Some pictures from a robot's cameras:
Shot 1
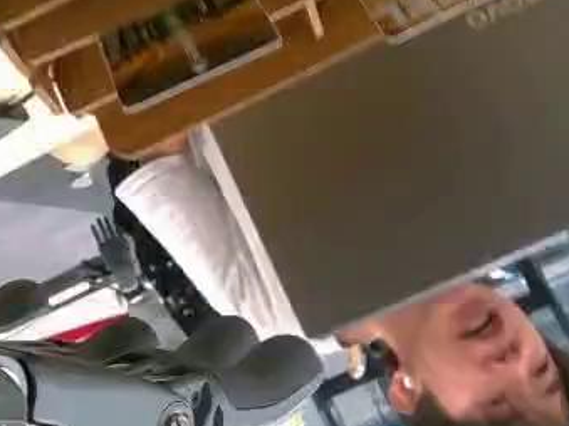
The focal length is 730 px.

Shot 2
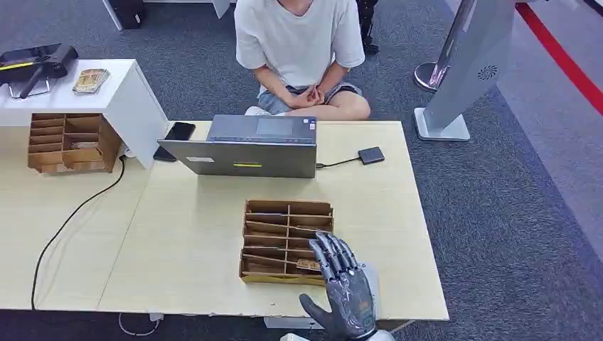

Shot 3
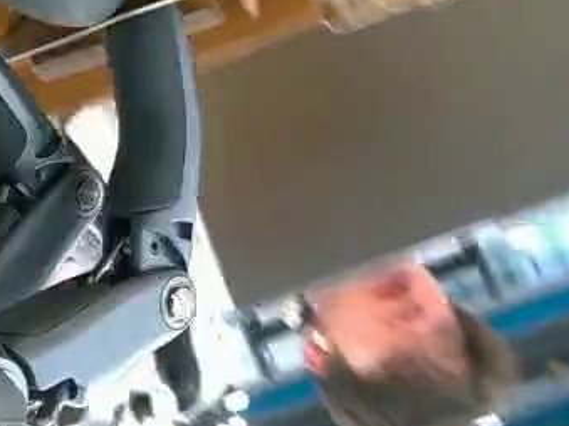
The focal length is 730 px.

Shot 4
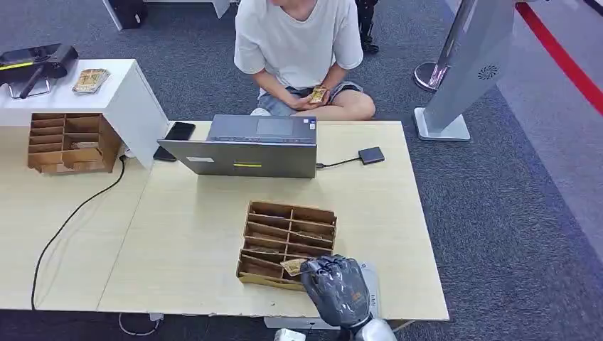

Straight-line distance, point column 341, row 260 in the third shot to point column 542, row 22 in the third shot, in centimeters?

16.2

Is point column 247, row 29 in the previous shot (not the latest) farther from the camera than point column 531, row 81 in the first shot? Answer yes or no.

no

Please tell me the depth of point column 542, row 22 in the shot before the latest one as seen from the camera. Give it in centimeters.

39.8

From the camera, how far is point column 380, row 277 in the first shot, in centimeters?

38.1

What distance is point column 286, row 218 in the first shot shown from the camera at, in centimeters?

39.6

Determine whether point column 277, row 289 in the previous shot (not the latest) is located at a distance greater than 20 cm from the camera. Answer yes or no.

yes

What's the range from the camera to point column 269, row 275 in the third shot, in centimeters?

37.1

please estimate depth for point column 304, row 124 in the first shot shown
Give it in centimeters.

41.2

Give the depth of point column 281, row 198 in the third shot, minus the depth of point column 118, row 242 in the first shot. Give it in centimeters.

-179.8

